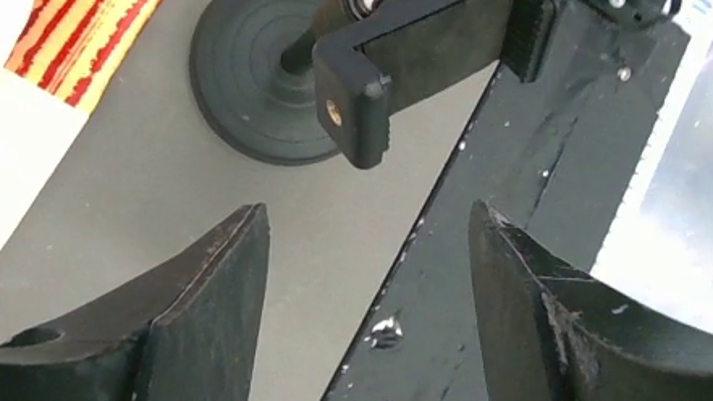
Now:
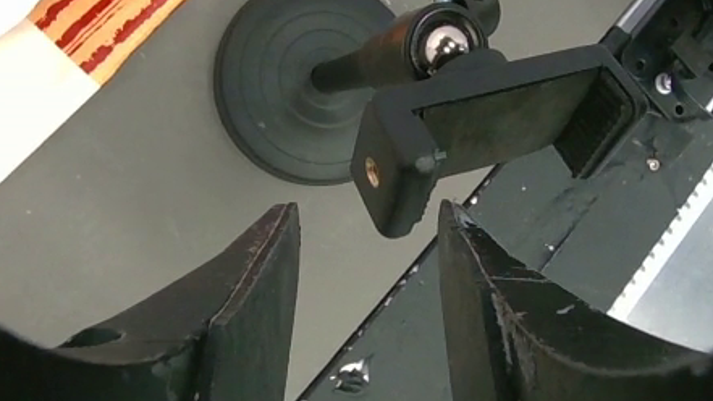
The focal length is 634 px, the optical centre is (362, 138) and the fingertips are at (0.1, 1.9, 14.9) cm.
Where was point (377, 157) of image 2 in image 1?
[334, 97]
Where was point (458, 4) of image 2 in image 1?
out of view
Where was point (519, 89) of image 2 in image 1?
[447, 10]
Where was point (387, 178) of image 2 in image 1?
[345, 112]
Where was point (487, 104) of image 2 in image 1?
[420, 29]
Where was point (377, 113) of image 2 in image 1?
[323, 57]
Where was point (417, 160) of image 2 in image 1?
[366, 88]
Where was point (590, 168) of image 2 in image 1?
[534, 70]
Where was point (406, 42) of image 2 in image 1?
out of view
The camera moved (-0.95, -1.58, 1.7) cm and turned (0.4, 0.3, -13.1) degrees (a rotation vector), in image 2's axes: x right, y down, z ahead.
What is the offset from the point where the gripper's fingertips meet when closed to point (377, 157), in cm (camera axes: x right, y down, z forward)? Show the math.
In image 1: (334, 97)
Lens distortion: small
With the camera's turn undone = (334, 97) rotated by (-0.4, -0.3, 13.1) degrees = (340, 96)
Shift in y = 96 − 157 = -61 px
Pixels from centre = 96 − 138 = -42 px
Depth = (focal length × move down − pixels from centre × move ahead) ÷ shift = (634 × (-1.58) − (-42) × 1.7) ÷ (-61) = (-1001.72 − (-71.4)) ÷ (-61) = -930.32 ÷ (-61) = 15.3 cm
Right of the camera = (x − centre x) × depth ÷ focal length = (377 − 362) × 15.3 ÷ 634 = 0.4 cm
Down from the camera = (y − centre y) × depth ÷ focal length = (157 − 138) × 15.3 ÷ 634 = 0.5 cm
From the fingertips = (right, down, depth) − fingertips = (0.4, 0.5, 15.3) − (0.1, 1.9, 14.9) = (0.3, -1.4, 0.4) cm
Between the fingers? maybe
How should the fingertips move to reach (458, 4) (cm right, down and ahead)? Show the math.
In image 1: out of view, so can't triangulate
Depth ≈ 18.7 cm
Right of the camera = (x − centre x) × depth ÷ focal length = (458 − 362) × 18.7 ÷ 634 = 2.8 cm
Down from the camera = (y − centre y) × depth ÷ focal length = (4 − 138) × 18.7 ÷ 634 = -4.0 cm
From the fingertips = (right, down, depth) − fingertips = (2.8, -4.0, 18.7) − (0.1, 1.9, 14.9) = (2.7, -5.9, 3.8) cm
Between the fingers? no
